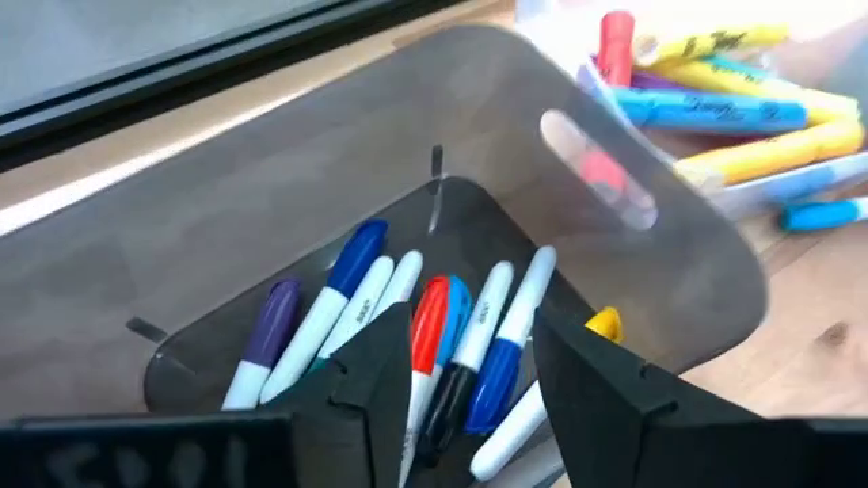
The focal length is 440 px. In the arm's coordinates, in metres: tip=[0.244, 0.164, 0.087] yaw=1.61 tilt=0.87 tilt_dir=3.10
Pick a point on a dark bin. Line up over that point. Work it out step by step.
Dark bin: pixel (408, 191)
Where the gripper would land: (447, 385)
Error right in the picture ~ -0.017 m
Error up in the picture ~ 0.096 m
Picture right, in the arm's axes = (cos(yaw), sin(yaw)) = (cos(1.61), sin(1.61)) = (-0.039, 0.999)
Picture up, in the arm's axes = (-sin(yaw), cos(yaw)) = (-0.999, -0.039)
Move = error right * picture right + error up * picture up = -0.017 * (-0.039, 0.999) + 0.096 * (-0.999, -0.039) = (-0.095, -0.021) m
Target = tip + move = (0.244, 0.164) + (-0.095, -0.021) = (0.149, 0.143) m
Distance to move = sqrt((-0.095)**2 + (-0.021)**2) = 0.097 m
Lined up before moving (within 0.02 m)? 0.097 >= 0.02, so no
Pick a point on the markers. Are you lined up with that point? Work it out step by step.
Markers: pixel (448, 332)
Where the gripper would land: (447, 385)
Error right in the picture ~ 0.001 m
Error up in the picture ~ 0.020 m
Picture right, in the arm's axes = (cos(yaw), sin(yaw)) = (cos(1.61), sin(1.61)) = (-0.039, 0.999)
Picture up, in the arm's axes = (-sin(yaw), cos(yaw)) = (-0.999, -0.039)
Move = error right * picture right + error up * picture up = 0.001 * (-0.039, 0.999) + 0.020 * (-0.999, -0.039) = (-0.020, 0.000) m
Target = tip + move = (0.244, 0.164) + (-0.020, 0.000) = (0.224, 0.164) m
Distance to move = sqrt((-0.020)**2 + 0.000**2) = 0.02000 m
Lined up (within 0.02 m)? 0.02000 >= 0.02, so no
